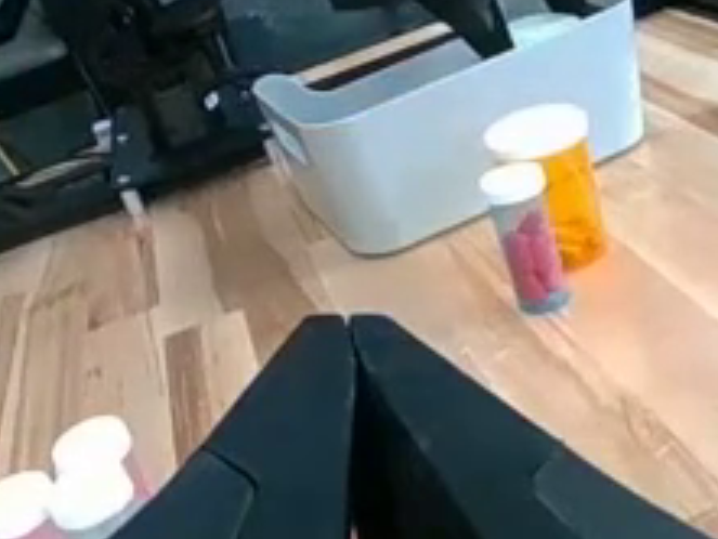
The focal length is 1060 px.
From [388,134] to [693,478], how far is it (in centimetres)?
23.2

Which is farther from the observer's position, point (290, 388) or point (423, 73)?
point (423, 73)

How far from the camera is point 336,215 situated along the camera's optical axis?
55.7cm

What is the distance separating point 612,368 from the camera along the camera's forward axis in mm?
416

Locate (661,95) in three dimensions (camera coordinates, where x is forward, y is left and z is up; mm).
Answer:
(634, -177, 104)

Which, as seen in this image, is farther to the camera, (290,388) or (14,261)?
(14,261)

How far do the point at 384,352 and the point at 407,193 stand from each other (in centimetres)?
44.5

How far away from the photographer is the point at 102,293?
616mm

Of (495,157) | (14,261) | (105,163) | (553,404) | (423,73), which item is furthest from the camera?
(105,163)

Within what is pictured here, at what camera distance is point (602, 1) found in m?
0.581

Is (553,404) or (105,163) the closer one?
(553,404)

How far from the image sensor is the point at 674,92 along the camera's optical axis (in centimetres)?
62.9

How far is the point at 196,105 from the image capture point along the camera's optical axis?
2.413 feet

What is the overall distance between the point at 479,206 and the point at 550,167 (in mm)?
94

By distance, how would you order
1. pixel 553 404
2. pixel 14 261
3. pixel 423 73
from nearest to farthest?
pixel 553 404 < pixel 423 73 < pixel 14 261

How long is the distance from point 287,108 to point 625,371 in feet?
0.923

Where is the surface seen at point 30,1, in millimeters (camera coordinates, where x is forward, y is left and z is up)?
(1177, 383, 312)

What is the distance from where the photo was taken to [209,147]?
73.4 cm

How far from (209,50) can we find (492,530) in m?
0.689

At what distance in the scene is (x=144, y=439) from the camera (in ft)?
1.524

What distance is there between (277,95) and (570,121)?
0.198m

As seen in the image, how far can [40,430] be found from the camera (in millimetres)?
496

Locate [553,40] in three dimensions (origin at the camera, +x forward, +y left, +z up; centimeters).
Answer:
(53.2, -9.7, 11.6)
